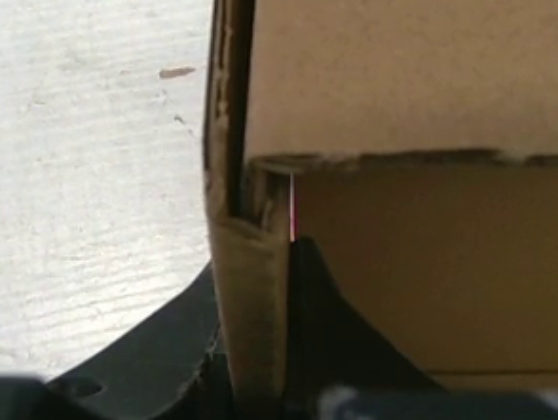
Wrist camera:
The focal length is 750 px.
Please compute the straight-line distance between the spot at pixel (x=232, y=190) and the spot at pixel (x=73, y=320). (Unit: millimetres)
191 mm

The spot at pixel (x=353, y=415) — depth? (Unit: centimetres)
3.4 cm

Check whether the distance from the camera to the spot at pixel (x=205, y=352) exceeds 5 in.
no

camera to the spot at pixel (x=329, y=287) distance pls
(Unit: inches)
4.4 in

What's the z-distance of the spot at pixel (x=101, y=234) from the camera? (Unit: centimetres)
25.0 cm

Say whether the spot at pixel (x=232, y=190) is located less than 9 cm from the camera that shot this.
yes

